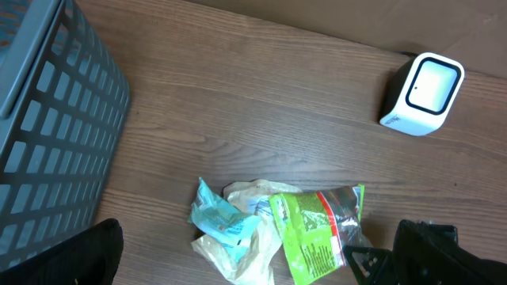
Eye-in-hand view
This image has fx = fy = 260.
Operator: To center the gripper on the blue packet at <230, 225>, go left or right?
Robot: I'd say left.
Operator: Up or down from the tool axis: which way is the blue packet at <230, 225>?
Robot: The gripper should go down.
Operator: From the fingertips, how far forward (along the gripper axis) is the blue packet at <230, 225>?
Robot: 21 centimeters from the fingertips.
